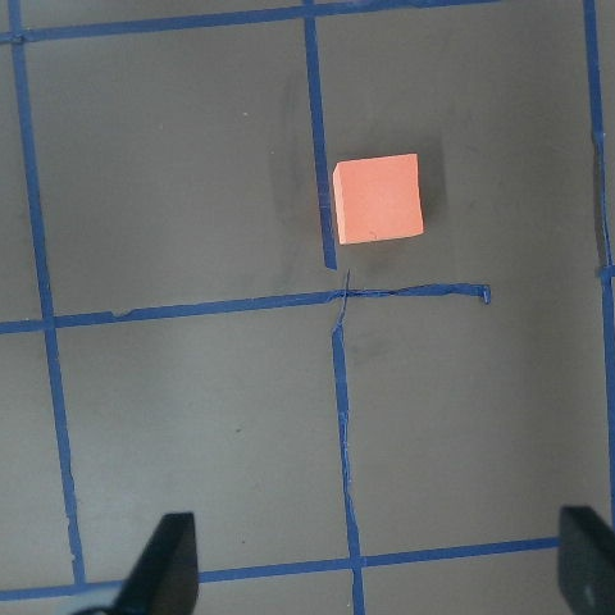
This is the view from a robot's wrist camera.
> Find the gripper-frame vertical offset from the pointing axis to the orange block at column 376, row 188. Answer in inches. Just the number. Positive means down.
-4.7
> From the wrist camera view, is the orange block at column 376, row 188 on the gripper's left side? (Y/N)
N.
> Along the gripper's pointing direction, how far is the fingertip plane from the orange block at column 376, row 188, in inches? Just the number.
12.0
